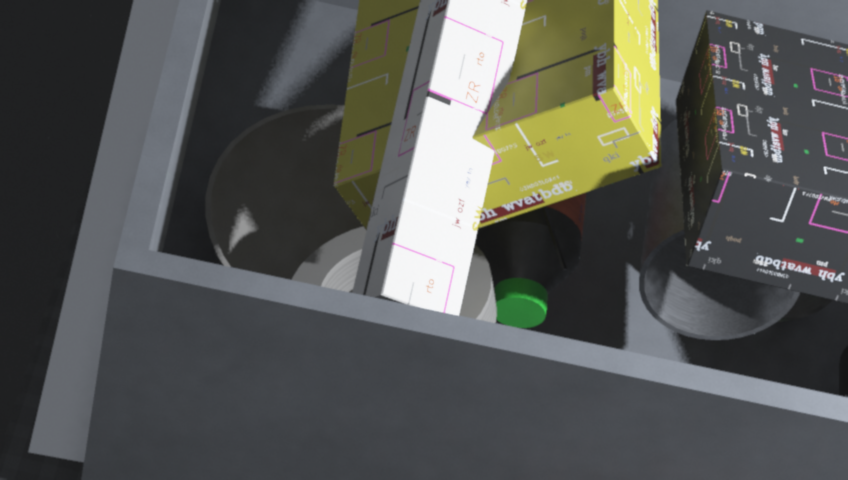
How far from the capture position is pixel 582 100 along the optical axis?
1087 millimetres

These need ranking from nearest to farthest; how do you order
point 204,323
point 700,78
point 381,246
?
point 204,323, point 381,246, point 700,78

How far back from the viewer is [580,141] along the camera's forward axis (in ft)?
3.627

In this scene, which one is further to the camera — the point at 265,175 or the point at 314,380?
the point at 265,175

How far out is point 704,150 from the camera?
1.134 meters

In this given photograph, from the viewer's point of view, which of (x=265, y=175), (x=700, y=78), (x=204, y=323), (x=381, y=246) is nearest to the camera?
(x=204, y=323)

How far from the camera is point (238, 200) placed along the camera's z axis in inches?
50.20

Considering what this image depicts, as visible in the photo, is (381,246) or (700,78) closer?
(381,246)

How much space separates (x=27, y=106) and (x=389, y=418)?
1238mm

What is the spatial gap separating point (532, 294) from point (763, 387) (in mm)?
204

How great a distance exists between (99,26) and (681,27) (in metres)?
1.051

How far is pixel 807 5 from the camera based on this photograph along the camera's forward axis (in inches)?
53.41

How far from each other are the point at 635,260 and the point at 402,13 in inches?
8.99

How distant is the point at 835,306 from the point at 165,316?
495 mm

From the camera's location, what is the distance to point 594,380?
102.1cm

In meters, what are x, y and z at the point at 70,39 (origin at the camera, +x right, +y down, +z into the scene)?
(-0.370, -0.210, 2.285)

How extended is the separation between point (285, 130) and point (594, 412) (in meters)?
0.333

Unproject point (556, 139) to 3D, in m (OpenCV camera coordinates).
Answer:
(0.067, -0.051, 1.105)

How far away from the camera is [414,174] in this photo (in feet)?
3.571

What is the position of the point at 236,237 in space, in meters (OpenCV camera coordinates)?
(-0.108, -0.001, 1.263)

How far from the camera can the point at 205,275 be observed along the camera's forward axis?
1001 millimetres

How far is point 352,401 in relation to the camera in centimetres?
106.0
